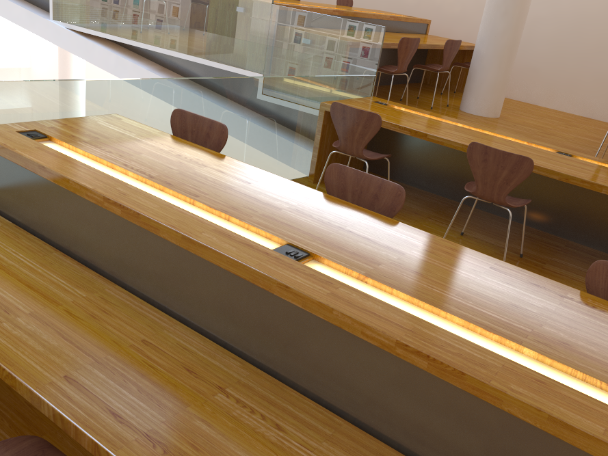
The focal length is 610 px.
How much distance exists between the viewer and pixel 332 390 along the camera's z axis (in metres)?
1.71

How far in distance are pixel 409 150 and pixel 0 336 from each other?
11.8 feet

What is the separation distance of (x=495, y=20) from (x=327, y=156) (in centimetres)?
265

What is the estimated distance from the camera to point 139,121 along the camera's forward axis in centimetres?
333

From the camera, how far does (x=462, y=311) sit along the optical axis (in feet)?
5.61

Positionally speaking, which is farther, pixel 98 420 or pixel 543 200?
pixel 543 200

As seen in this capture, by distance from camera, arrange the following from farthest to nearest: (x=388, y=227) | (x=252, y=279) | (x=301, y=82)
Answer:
(x=301, y=82), (x=388, y=227), (x=252, y=279)

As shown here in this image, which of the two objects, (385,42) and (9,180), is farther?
(385,42)

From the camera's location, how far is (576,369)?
1512mm

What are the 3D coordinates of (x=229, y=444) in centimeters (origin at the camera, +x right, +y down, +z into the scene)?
(-19, 55, 154)

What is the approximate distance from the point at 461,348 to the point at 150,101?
2.41m

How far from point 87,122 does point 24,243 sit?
0.79 m

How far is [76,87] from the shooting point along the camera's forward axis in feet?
9.81

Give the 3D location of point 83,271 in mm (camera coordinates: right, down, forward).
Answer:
(-806, 160, 2232)

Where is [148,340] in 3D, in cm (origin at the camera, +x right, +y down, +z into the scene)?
(-48, 35, 190)

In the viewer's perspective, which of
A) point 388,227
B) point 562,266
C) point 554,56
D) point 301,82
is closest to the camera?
point 388,227

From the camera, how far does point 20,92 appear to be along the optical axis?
9.17 ft

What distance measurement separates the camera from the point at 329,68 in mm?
5085

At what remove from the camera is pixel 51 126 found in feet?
9.09

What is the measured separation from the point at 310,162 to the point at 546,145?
1.69 meters

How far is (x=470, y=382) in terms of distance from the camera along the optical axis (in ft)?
4.68

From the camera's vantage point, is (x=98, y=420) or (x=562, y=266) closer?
(x=98, y=420)

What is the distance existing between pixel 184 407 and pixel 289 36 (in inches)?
164
